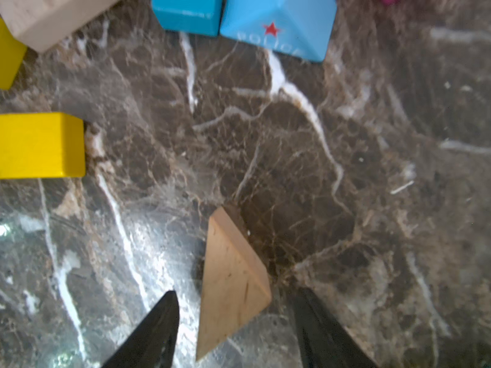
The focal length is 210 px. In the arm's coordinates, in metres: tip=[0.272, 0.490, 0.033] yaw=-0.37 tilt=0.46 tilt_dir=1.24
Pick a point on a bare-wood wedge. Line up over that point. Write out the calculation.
Bare-wood wedge: at (231, 270)
Spot straight below the gripper: (239, 300)
Error right in the picture ≈ -0.003 m
Error up in the picture ≈ 0.018 m
Picture right, in the arm's axes = (cos(yaw), sin(yaw)) = (cos(-0.37), sin(-0.37)) = (0.932, -0.362)
Picture up, in the arm's axes = (-sin(yaw), cos(yaw)) = (0.362, 0.932)
Move = error right * picture right + error up * picture up = -0.003 * (0.932, -0.362) + 0.018 * (0.362, 0.932) = (0.004, 0.018) m
New position = tip + move = (0.272, 0.490) + (0.004, 0.018) = (0.276, 0.508) m
Distance to move = sqrt(0.004^2 + 0.018^2) = 0.018 m
Already lined up (within 0.02 m)? 0.018 < 0.02, so yes
